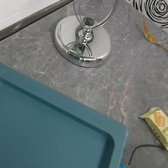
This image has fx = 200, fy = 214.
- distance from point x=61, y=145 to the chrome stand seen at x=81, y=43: 38 centimeters
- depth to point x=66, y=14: 54 centimeters
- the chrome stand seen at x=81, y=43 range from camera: 47 centimeters
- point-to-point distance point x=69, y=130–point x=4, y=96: 5 centimeters
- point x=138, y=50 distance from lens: 55 centimeters
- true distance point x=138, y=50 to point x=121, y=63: 8 centimeters
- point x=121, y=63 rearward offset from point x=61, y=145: 39 centimeters
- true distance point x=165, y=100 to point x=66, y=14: 32 centimeters
